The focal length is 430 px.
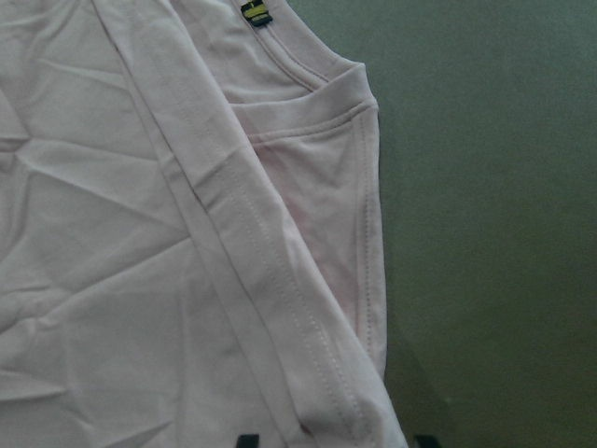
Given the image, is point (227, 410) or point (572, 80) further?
point (572, 80)

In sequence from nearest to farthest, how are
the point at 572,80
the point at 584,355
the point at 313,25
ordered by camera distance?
the point at 584,355
the point at 572,80
the point at 313,25

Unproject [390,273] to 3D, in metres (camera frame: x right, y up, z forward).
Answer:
(0.037, -0.020, 0.175)

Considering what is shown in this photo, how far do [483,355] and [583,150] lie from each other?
0.096m

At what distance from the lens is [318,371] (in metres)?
0.164

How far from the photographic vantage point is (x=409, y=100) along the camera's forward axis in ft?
0.649

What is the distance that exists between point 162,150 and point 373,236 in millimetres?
105

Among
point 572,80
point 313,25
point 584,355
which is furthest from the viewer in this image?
point 313,25

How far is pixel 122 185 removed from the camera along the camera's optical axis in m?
0.201

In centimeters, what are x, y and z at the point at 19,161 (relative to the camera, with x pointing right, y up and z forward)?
(-13.9, 3.0, 21.3)

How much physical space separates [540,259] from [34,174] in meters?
0.230

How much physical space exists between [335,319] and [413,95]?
0.355ft

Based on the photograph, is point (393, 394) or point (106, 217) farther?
point (106, 217)

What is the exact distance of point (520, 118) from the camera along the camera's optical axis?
189 millimetres

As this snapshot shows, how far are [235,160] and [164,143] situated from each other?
1.55 inches

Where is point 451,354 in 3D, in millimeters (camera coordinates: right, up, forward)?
(58, -50, 163)

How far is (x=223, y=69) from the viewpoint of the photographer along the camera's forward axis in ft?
0.708

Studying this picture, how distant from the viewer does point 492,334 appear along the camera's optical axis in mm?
163

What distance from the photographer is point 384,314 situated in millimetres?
170

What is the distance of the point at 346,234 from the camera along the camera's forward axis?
18.2 centimetres

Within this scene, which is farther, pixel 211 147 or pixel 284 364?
pixel 211 147

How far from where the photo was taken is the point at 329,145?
0.639 ft

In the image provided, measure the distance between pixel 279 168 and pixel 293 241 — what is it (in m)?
0.038
